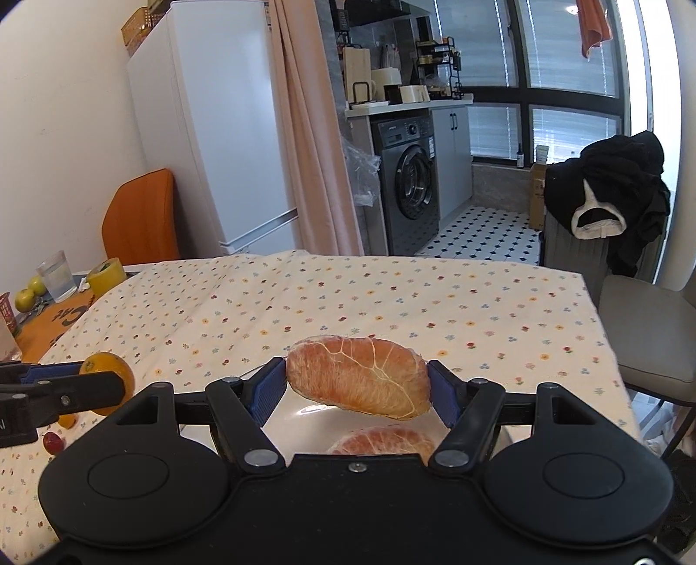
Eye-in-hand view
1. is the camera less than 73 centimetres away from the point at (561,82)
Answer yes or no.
No
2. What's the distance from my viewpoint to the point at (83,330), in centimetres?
34.6 centimetres
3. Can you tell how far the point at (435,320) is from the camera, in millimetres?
298 millimetres
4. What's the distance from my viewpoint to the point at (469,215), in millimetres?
2360 millimetres
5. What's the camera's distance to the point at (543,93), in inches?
69.8 inches
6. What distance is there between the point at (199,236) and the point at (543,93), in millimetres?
2398 millimetres
